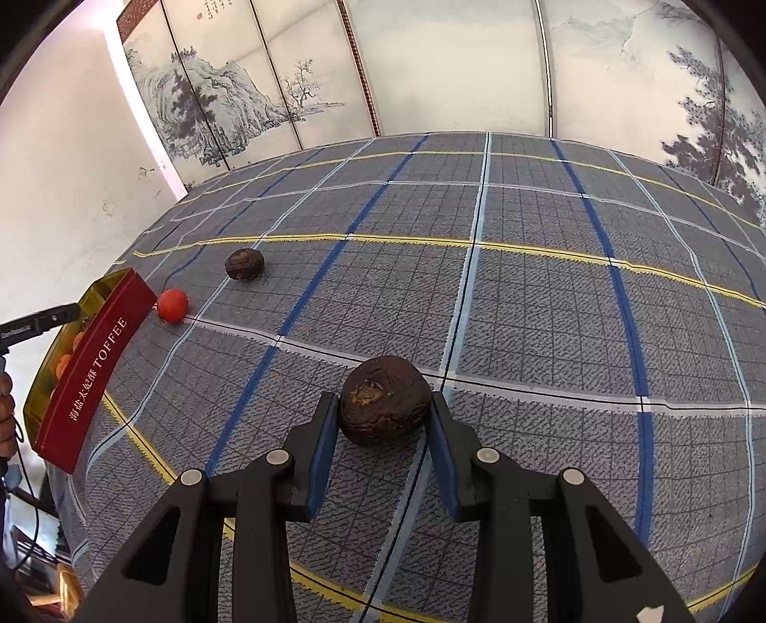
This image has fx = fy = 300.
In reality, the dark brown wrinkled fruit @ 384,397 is 0.034 m wide.
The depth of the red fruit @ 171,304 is 0.209 m.
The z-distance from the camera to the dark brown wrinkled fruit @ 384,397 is 0.106 m.
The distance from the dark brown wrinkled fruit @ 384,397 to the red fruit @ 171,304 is 0.215 m.
